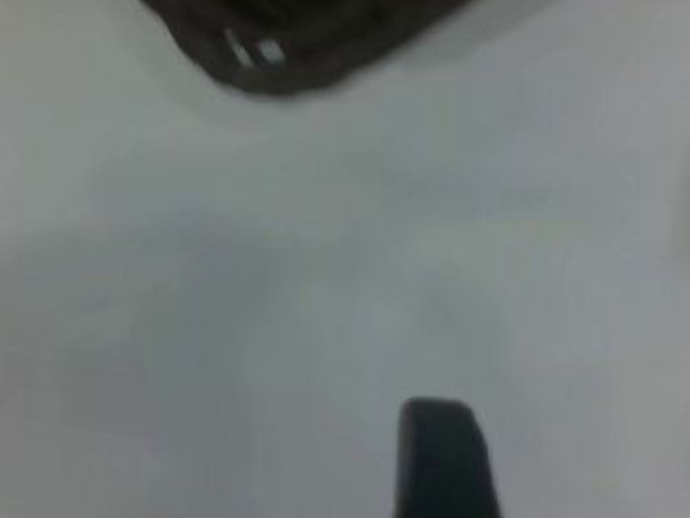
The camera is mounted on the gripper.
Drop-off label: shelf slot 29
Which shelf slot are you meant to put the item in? Shelf slot 29
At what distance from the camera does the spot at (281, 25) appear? I'd estimate 25.0 cm.
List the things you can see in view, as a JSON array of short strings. ["pale grey surface", "dark brown object with shiny highlights", "dark gripper finger"]
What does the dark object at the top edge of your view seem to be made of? It is too blurry to be certain, but its glossy highlights suggest smooth plastic or another shiny material.
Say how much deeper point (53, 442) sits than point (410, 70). 7.6 cm more distance.
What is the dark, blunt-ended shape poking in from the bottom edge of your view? It looks like a finger of your own gripper.
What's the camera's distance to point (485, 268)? Depth: 34.4 cm.
